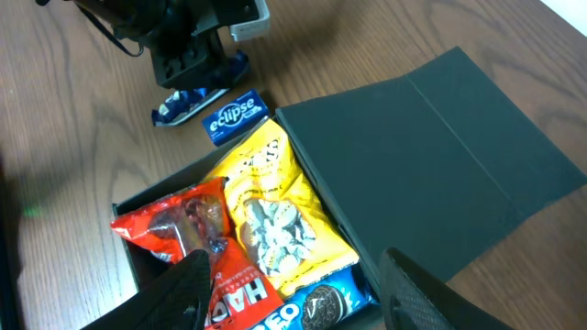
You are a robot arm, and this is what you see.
Prompt: Along the tool's pointing axis, how far past the tip is the lid at (435, 168)?
A. 200 mm B. 310 mm
Response: A

Prompt: The lid at (435, 168), left or right of the fingertips, and how much?
A. left: 144 mm B. right: 144 mm
Response: B

